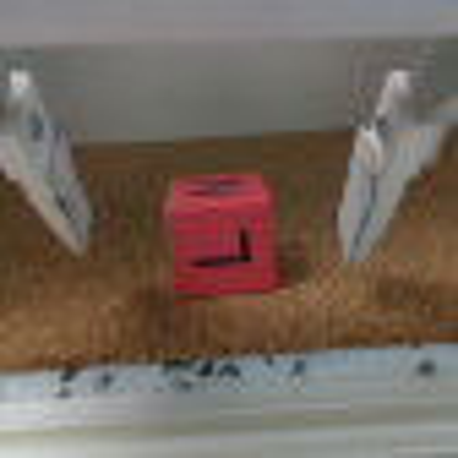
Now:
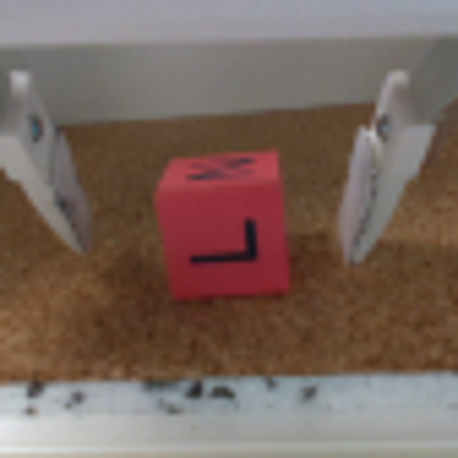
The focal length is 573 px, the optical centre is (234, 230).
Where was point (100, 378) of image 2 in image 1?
[128, 362]
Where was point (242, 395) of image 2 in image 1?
[246, 371]
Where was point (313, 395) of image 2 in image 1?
[303, 368]
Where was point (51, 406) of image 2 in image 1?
[85, 387]
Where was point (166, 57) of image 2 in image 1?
[134, 82]
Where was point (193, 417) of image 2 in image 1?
[205, 391]
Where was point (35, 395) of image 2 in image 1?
[69, 379]
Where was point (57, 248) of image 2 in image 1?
[60, 258]
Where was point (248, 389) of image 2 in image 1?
[251, 366]
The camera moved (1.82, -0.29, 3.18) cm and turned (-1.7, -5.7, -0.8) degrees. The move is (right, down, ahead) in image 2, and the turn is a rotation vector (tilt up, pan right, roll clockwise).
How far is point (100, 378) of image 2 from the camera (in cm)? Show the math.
In image 1: (128, 362)
Lens distortion: small
Corrected for the turn = (128, 362) rotated by (1.7, 5.7, 0.8) degrees = (185, 342)
Shift in x = 185 - 100 = 85 px
Pixels from centre = 185 - 234 = -49 px
Depth = (focal length · move right - pixels from centre · move ahead) / shift = (573 · 1.82 - (-49) · 3.18) / 85 = (1042.86 - (-155.82)) / 85 = 1198.68 / 85 = 14.1 cm
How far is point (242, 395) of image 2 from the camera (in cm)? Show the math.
In image 1: (246, 371)
Lens distortion: small
Corrected for the turn = (246, 371) rotated by (1.7, 5.7, 0.8) degrees = (301, 355)
Shift in x = 301 - 242 = 59 px
Pixels from centre = 301 - 234 = 67 px
Depth = (focal length · move right - pixels from centre · move ahead) / shift = (573 · 1.82 - 67 · 3.18) / 59 = (1042.86 - 213.06) / 59 = 829.8 / 59 = 14.1 cm
